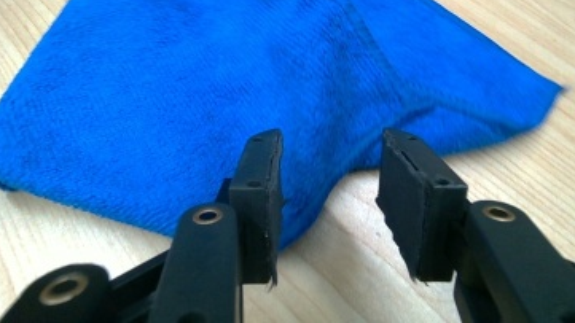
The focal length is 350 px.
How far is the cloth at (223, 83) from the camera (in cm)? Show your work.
True size: about 22.1 cm
Edge pixels: (27, 60), (538, 122)
Size in pixels = sqrt((538 - 27)^2 + (122 - 60)^2) = 515 px
Depth = focal length * true size / size in pixels = 350 * 22.1 / 515 = 15.0 cm
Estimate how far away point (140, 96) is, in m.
0.14
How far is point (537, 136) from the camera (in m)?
0.15
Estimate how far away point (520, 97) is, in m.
0.16
